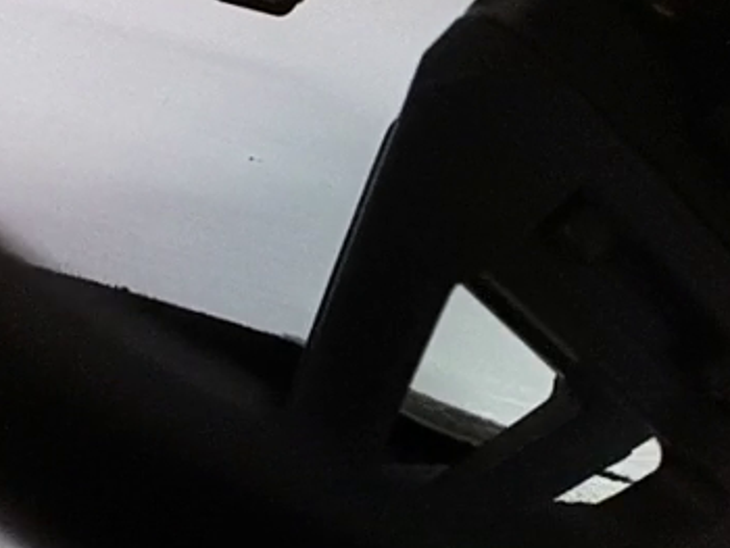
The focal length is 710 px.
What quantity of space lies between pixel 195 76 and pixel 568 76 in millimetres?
192

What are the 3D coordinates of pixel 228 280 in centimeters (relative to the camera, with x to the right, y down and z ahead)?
(-3.6, 0.1, 18.7)

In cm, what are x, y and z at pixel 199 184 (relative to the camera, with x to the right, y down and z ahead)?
(-4.8, -2.6, 20.3)

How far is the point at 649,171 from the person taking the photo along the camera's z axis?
62mm

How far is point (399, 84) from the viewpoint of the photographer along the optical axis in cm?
26.1

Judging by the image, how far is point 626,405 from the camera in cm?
7.9

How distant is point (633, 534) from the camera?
77mm

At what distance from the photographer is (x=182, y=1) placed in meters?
0.25

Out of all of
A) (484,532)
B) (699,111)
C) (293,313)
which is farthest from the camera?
(293,313)

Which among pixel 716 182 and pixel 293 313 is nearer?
pixel 716 182

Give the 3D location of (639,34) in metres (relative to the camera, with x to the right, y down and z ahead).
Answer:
(0.025, -0.023, 0.062)

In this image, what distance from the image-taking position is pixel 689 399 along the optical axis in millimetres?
72

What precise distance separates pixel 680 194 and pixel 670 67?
12 millimetres

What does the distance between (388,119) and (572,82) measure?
188 mm

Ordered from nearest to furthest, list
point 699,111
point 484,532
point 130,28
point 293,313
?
point 699,111, point 484,532, point 293,313, point 130,28

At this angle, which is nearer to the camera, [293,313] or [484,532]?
[484,532]

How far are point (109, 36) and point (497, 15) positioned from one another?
0.20 m

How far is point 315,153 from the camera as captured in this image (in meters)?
0.23

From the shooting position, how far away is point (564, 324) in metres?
0.07

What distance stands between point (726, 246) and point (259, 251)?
147 mm

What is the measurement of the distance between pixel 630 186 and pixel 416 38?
23.7 centimetres

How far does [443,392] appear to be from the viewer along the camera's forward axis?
0.18 m
